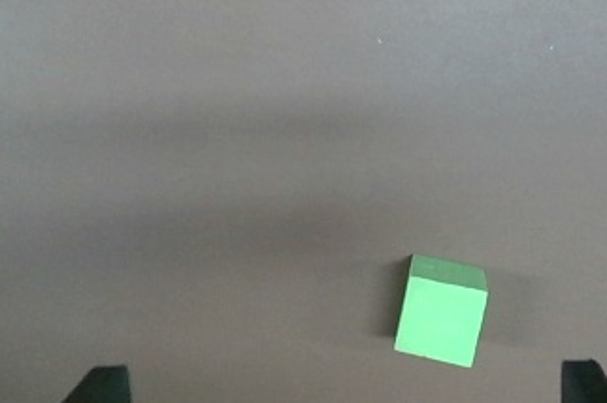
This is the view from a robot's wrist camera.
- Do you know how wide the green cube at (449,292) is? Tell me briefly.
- Close to 59 mm.
